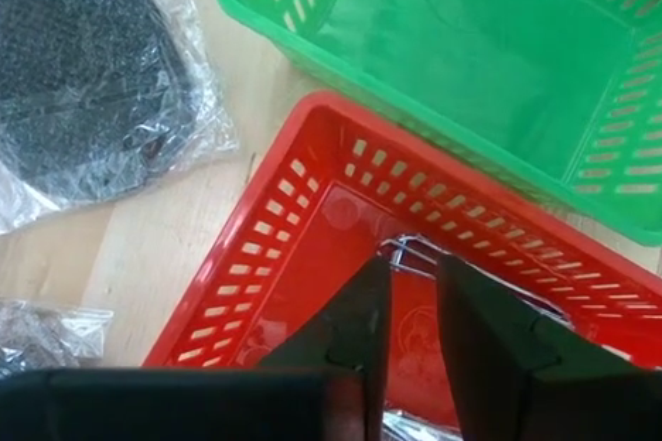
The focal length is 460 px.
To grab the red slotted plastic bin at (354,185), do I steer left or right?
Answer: Left.
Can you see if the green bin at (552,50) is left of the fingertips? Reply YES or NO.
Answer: NO.
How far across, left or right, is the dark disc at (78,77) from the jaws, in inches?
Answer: 4.8 inches left.
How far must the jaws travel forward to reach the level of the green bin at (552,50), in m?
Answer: 0.111 meters.
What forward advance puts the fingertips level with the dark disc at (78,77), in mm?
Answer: 76 millimeters.
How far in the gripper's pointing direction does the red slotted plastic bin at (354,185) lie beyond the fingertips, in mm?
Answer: 74 millimeters.
